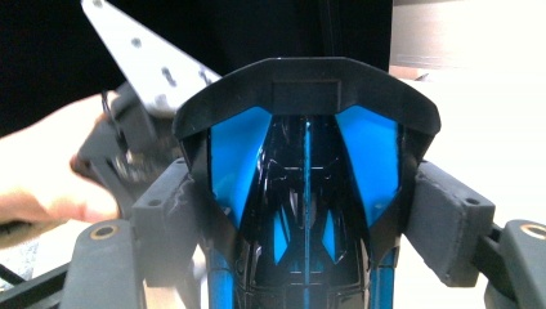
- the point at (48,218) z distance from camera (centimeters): 18.8
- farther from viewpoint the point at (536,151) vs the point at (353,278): point at (536,151)
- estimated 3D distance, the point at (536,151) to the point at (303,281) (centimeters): 33.1
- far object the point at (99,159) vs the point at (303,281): point at (99,159)
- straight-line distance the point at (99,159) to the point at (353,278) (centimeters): 13.2
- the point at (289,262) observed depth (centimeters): 7.7
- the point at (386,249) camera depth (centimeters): 7.7
